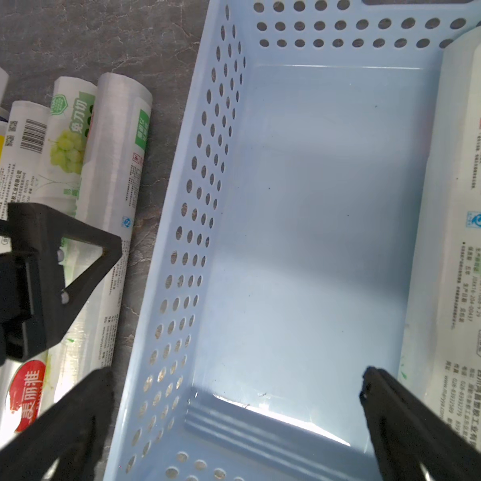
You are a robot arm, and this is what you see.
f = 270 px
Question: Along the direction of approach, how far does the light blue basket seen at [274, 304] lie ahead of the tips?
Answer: Something like 10.9 cm.

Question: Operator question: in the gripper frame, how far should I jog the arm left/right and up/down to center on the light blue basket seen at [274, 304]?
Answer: Shift 3.1 cm to the right and 5.6 cm down.

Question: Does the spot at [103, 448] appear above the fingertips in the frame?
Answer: No.

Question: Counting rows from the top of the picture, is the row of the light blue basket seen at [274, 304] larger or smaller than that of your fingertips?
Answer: The row number is smaller for the light blue basket seen at [274, 304].

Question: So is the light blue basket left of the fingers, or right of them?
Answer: My answer: right.

